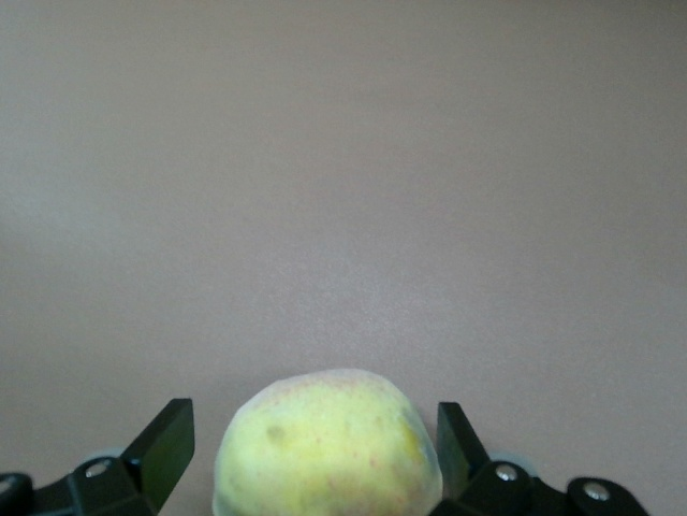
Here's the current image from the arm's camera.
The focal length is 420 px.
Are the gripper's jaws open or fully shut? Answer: The jaws are open, with a wide gap between them.
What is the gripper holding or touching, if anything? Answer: A yellow-green fruit that looks like a peach is between its jaws, and it seems to touch the right one.
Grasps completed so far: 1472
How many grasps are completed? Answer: 1472 grasps
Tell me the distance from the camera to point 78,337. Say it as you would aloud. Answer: Nine inches.
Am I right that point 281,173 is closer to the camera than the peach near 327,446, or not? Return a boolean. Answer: False
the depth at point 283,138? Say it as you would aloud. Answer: Ten inches.
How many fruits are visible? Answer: Just one
